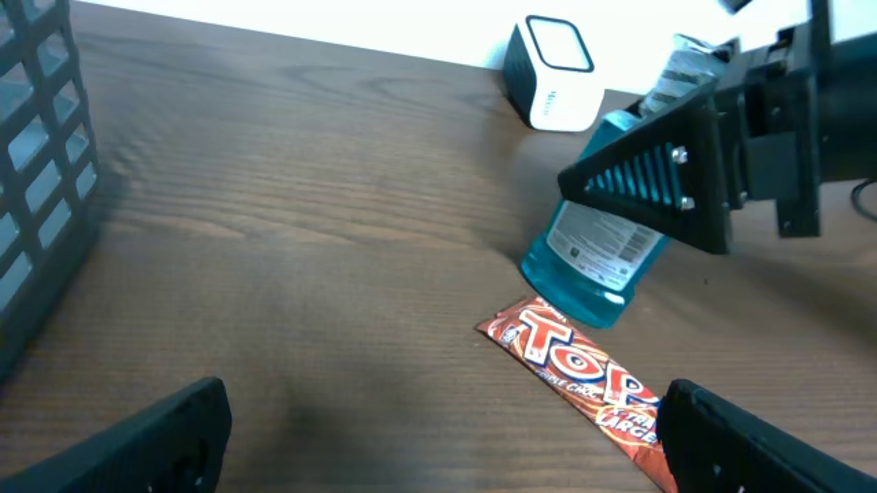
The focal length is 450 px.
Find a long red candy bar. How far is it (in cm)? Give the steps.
Position in the image: (528, 327)
Edge pixels: (577, 408), (616, 362)
Apparent span = sqrt((616 - 577)^2 + (408 - 362)^2) = 60 px
True span ≈ 3.7 cm
Depth = focal length * true span / apparent span = 450 * 3.7 / 60 = 27.8 cm
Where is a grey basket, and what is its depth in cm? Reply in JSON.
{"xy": [47, 136], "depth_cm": 19.5}
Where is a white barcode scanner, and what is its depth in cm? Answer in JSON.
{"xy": [552, 82], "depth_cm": 46.5}
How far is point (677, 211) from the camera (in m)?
0.194
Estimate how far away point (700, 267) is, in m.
0.390
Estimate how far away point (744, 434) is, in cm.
6.7
